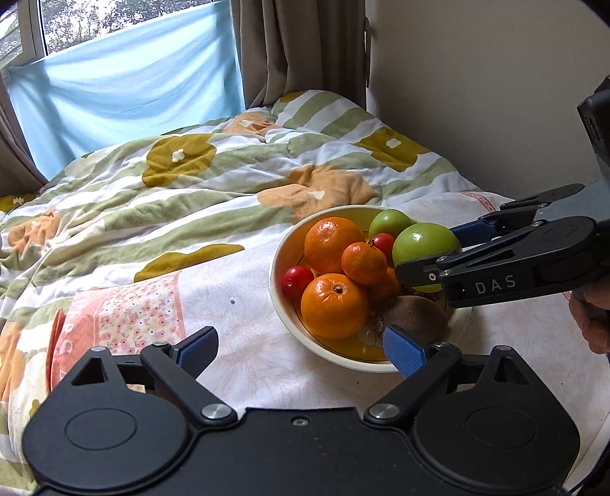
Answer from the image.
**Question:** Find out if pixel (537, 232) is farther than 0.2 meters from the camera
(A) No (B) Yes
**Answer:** (A) No

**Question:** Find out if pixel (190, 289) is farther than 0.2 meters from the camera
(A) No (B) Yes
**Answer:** (B) Yes

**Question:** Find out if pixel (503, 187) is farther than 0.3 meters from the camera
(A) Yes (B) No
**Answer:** (A) Yes

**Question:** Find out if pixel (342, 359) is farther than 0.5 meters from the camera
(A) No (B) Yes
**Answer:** (A) No

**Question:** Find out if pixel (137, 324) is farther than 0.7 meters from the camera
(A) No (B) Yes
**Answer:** (A) No

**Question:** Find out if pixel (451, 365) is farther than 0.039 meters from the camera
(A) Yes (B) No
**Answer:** (A) Yes

